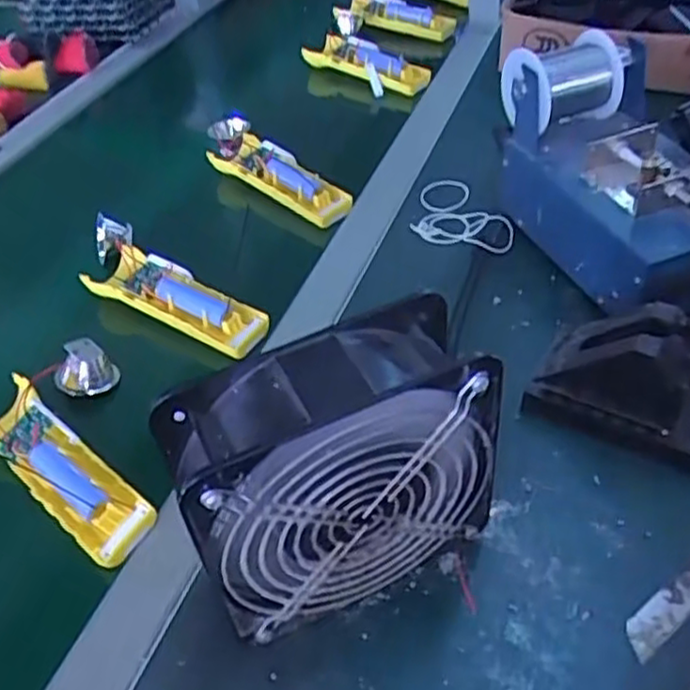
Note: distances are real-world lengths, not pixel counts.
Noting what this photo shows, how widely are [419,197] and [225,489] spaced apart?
1.383 ft

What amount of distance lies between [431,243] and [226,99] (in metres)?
0.624

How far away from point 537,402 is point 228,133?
0.432 metres

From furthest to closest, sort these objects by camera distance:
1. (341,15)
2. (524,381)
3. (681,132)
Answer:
(341,15) > (681,132) > (524,381)

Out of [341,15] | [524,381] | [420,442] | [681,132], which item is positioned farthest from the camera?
[341,15]

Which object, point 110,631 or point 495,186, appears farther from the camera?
point 495,186

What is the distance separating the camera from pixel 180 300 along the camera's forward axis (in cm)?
55.2

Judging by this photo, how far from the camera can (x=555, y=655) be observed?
0.368 metres

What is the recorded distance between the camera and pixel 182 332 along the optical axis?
0.553m

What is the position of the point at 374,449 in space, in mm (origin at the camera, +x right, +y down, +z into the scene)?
(13, 44, 312)

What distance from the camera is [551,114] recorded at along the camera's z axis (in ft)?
1.856

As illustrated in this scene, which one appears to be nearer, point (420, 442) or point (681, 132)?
point (420, 442)

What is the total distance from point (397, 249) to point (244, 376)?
30.2cm

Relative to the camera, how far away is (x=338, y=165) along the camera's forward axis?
1.036 metres

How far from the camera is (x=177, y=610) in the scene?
1.281 feet

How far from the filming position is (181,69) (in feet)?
3.495

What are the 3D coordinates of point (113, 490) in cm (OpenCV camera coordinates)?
(-13.8, 8.6, 43.7)

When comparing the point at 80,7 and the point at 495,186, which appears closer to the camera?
the point at 495,186

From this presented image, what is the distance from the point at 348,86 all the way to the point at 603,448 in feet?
1.781

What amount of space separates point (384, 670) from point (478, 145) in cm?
43.0

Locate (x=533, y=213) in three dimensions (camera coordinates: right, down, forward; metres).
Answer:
(0.148, -0.103, 0.576)

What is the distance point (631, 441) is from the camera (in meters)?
0.449

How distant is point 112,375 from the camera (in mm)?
531
